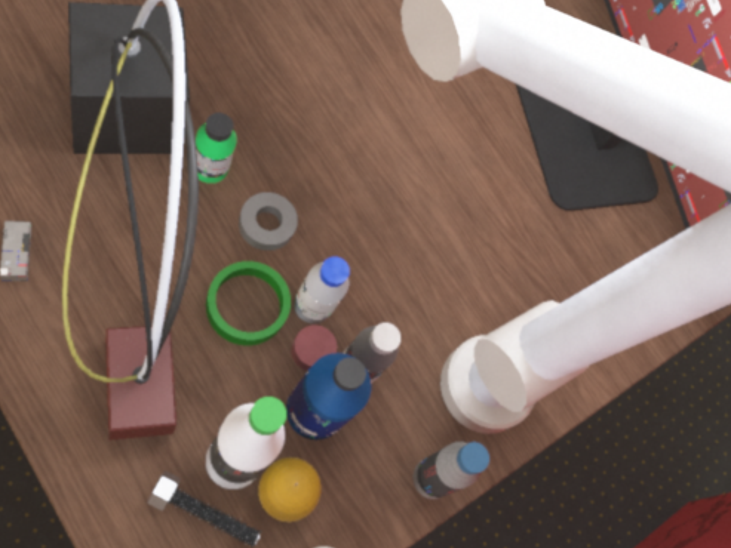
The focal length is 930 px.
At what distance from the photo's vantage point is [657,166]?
4.258 feet

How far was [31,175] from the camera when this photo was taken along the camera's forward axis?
3.492ft

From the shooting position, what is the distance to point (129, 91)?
98.0 cm

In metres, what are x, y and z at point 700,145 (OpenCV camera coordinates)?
(0.224, -0.086, 0.608)

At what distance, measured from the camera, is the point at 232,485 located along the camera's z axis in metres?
0.977

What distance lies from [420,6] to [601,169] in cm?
56.5

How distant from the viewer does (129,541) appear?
0.959 metres

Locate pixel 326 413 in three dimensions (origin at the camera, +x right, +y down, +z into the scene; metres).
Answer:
(-0.038, 0.138, 0.934)

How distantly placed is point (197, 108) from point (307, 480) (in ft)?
1.561

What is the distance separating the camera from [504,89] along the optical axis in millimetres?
1277

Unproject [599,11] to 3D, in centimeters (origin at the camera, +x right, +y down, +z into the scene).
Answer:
(35.4, -39.8, 137.4)

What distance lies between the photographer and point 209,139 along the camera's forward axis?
3.403ft

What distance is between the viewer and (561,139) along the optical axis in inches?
49.55

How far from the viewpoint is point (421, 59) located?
2.644 feet
